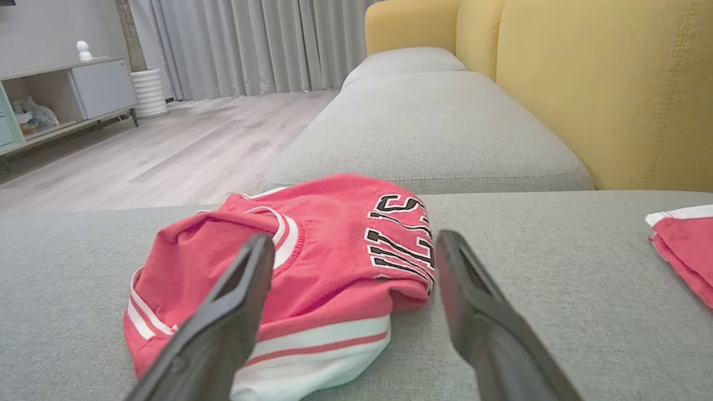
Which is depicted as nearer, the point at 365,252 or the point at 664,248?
the point at 365,252

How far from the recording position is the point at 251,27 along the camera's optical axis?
3.614 m

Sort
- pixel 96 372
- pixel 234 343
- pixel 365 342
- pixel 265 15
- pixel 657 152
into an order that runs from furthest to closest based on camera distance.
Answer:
1. pixel 265 15
2. pixel 657 152
3. pixel 96 372
4. pixel 365 342
5. pixel 234 343

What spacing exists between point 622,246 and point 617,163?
1.113 ft

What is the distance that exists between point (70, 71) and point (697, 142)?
2.923 m

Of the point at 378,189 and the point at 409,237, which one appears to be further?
the point at 378,189

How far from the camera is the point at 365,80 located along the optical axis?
4.855 ft

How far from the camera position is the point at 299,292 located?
0.241 metres

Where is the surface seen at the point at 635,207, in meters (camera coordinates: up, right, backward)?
(-0.007, 0.280, -0.403)

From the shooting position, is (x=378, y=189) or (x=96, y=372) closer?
(x=96, y=372)

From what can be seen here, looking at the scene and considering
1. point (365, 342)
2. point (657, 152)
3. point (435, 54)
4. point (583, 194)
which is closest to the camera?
point (365, 342)

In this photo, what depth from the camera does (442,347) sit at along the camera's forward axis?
23.9cm

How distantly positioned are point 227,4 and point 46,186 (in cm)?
241.0

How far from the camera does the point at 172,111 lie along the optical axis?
338.2cm

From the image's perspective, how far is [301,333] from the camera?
0.209 meters

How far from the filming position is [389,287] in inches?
9.03

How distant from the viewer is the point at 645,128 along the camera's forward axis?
1.814 ft

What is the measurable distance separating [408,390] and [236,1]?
3963 mm

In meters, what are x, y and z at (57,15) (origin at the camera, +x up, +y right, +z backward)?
(1.258, -2.024, -2.657)

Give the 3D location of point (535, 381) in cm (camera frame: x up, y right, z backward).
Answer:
(-2.9, 2.9, -6.3)

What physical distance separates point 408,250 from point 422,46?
263.6cm

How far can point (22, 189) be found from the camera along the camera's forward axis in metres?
1.865

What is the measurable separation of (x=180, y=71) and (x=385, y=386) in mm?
4210
